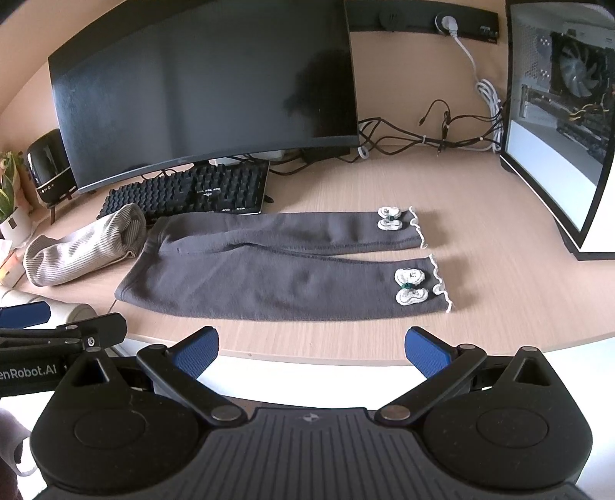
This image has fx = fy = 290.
Prompt: what is distance of the point at (367,180) to the camera
Report lengths in millimeters. Return JSON.
Response: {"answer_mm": 526}

Prompt: What's the depth to the point at (122,368)? Report lengths in millimeters. Return JSON.
Response: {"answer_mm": 73}

Prompt: Tell me how far it is between the point at (297,262) and the point at (122,368). Report lengths in millimeters. Return JSON.
Response: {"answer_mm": 303}

Prompt: What's the as-the-crow-flies distance from the point at (367,180) to the point at (519,215)? Report lengths in millimeters. Return JSON.
Response: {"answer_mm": 293}

Prompt: So how far away from us is the point at (236,293) in this picture? Report lengths in millimeters. Return JSON.
Response: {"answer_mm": 347}

